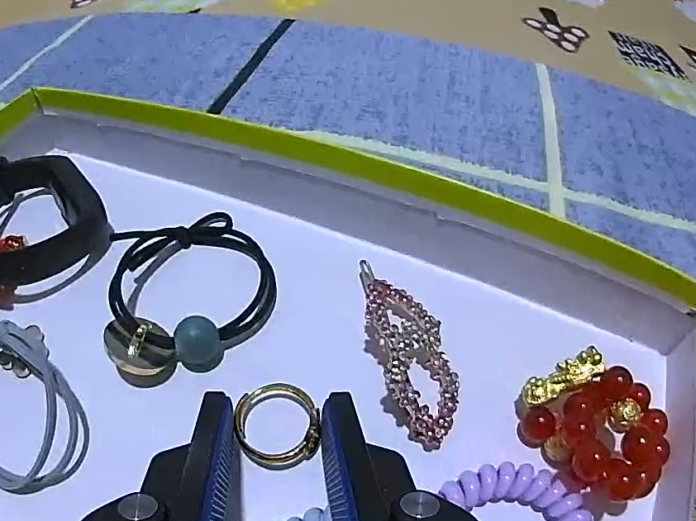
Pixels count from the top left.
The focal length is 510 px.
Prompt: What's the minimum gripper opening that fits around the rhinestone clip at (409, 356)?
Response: About 19 mm.

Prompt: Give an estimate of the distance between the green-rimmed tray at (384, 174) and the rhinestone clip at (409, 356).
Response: About 56 mm.

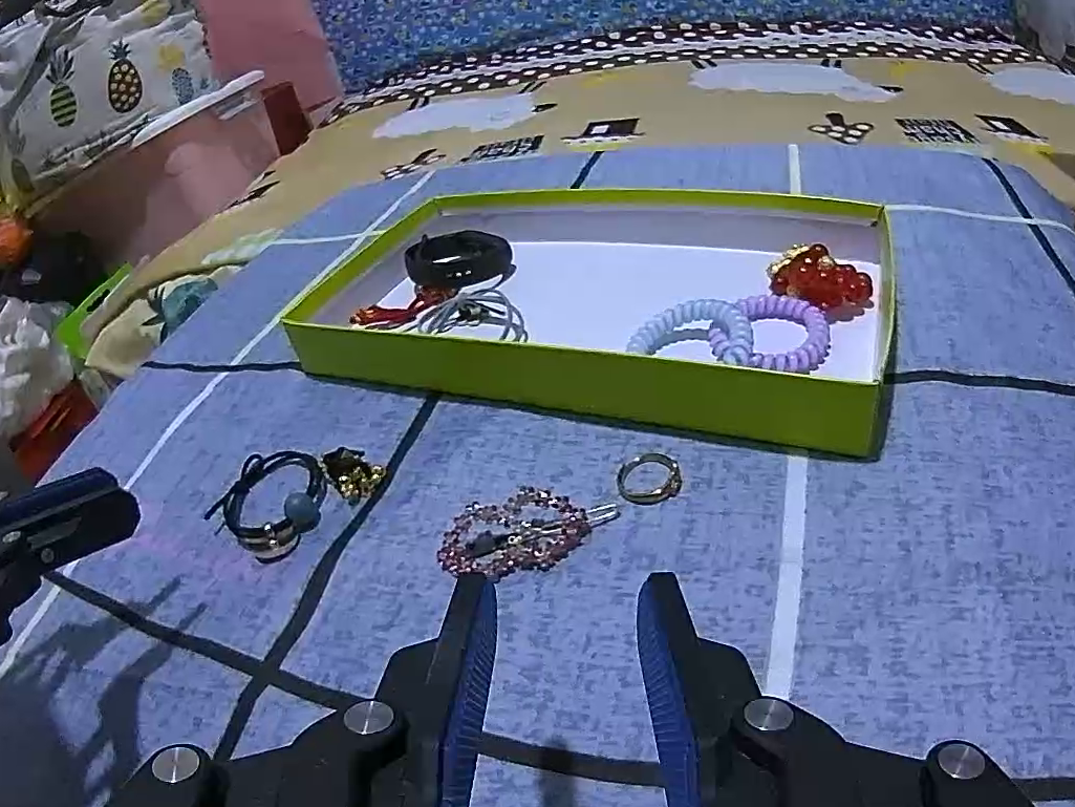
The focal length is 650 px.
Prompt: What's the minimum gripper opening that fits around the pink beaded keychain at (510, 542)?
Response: About 29 mm.

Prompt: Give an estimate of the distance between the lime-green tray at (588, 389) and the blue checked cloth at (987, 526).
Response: About 152 mm.

